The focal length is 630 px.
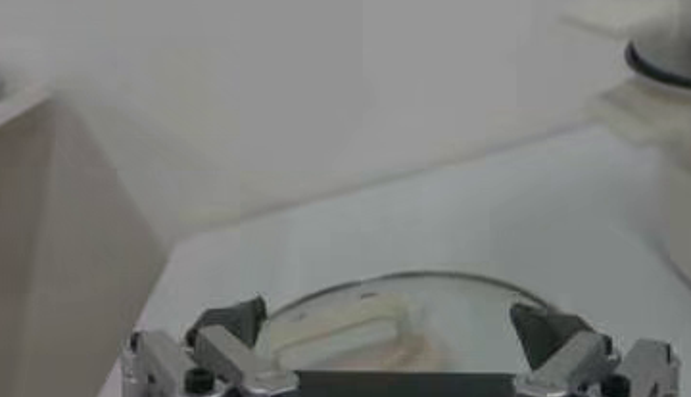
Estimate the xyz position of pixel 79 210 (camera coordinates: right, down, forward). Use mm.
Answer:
(-301, 12, 728)

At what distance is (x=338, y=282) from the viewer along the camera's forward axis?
53.2 cm

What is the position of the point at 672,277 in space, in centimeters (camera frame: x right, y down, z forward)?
(21.7, 5.2, 41.5)

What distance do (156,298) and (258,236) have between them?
0.381ft

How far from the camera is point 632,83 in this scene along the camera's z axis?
0.366m

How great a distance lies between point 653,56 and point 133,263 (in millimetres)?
609

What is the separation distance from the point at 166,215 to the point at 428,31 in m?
0.359

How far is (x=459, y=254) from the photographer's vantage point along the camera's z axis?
1.703 ft

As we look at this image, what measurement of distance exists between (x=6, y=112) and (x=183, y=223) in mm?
223

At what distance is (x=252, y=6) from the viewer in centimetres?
63.3

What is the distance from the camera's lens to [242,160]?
70.1 centimetres

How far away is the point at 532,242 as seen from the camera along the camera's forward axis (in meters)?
0.501

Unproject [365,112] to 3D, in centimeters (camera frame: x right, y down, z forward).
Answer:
(2.2, -9.3, 67.6)

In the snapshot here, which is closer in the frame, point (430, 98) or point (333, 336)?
point (333, 336)

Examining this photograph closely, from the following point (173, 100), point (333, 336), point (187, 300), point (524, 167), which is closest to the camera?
point (333, 336)

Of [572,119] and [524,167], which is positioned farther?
[572,119]

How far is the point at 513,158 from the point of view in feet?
2.134

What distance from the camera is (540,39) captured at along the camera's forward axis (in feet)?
2.101

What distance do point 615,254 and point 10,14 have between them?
612 mm

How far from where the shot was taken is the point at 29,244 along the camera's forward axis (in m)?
0.746

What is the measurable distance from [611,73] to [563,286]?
31.6cm

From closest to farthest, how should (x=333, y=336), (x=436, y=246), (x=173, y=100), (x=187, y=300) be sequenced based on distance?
1. (x=333, y=336)
2. (x=436, y=246)
3. (x=187, y=300)
4. (x=173, y=100)
